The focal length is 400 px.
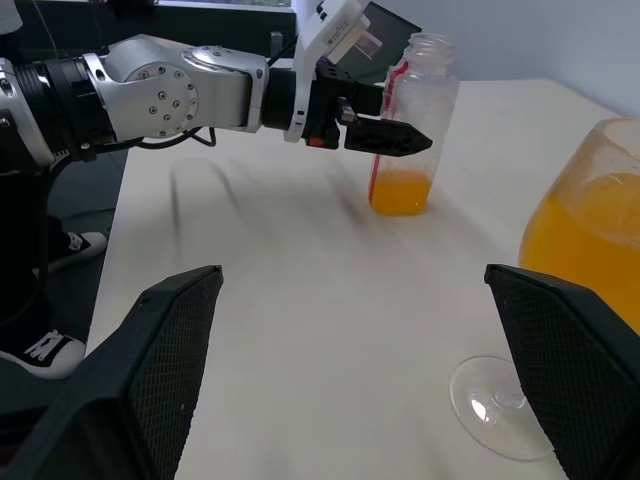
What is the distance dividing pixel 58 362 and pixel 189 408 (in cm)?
109.0

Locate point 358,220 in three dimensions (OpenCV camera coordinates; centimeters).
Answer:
(4.5, -1.8, 38.9)

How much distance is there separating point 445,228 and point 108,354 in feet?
1.198

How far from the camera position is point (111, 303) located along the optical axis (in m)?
0.292

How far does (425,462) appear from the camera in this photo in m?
0.219

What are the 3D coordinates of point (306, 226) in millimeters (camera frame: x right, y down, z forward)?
(-6, -12, 376)

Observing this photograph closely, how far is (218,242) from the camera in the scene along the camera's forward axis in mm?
352

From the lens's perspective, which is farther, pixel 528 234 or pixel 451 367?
pixel 451 367

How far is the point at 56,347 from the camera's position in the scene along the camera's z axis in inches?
38.18

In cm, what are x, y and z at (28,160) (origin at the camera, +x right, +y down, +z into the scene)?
(-19.9, -5.5, 27.4)

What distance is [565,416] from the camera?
0.072m

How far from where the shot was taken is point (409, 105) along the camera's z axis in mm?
334

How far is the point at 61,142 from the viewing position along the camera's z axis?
0.284 metres

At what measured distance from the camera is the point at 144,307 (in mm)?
74

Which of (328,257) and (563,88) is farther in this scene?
(563,88)

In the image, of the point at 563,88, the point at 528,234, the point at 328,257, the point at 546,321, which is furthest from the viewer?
the point at 563,88

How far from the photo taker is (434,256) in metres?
0.357

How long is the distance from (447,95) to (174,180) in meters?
0.283

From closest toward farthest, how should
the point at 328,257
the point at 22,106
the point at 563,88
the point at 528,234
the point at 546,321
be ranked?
the point at 546,321 < the point at 528,234 < the point at 22,106 < the point at 328,257 < the point at 563,88

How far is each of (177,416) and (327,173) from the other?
399 millimetres

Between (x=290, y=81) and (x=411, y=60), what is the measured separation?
0.330 ft

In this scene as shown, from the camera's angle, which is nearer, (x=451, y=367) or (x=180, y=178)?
(x=451, y=367)

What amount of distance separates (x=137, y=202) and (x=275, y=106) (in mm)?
168
